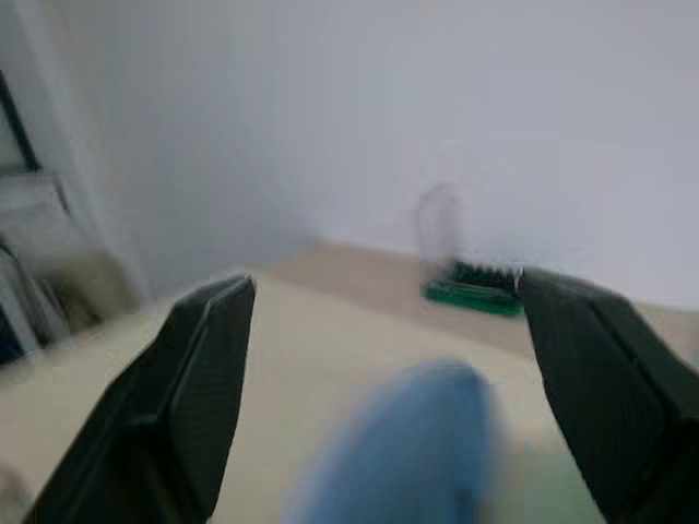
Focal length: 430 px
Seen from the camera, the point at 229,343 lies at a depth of 8.1 cm.
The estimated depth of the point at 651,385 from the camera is 6.0 cm.
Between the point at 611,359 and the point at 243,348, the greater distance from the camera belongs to the point at 243,348.
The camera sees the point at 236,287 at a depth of 9.0 cm.
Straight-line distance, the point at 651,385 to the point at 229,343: 6.8 cm.
